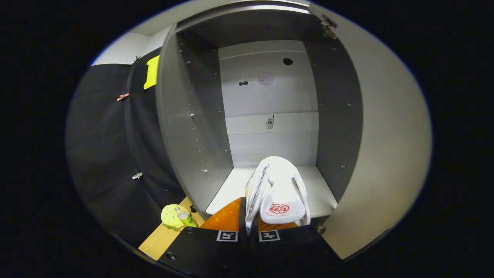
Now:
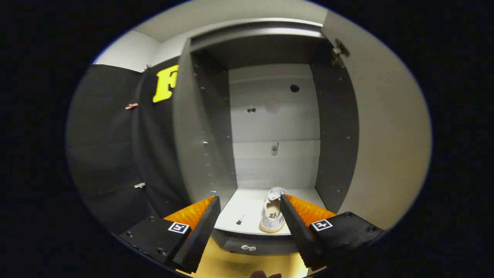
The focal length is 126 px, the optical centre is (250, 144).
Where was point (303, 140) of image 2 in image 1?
[300, 112]
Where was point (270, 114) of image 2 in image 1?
[263, 86]
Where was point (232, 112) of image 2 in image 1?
[223, 87]
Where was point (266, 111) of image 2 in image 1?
[259, 84]
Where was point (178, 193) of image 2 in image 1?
[173, 178]
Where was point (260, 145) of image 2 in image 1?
[254, 118]
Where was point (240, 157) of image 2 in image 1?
[234, 134]
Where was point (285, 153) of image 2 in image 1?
[281, 126]
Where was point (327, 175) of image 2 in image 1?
[327, 150]
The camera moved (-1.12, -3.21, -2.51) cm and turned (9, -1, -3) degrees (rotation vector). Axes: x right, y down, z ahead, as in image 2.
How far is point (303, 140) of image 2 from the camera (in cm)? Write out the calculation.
In image 1: (300, 112)
Lens distortion: too large to triangulate
Depth by eye ≈ 44.6 cm
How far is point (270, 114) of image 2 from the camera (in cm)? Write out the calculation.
In image 1: (263, 86)
Lens distortion: too large to triangulate
Depth by eye ≈ 45.0 cm
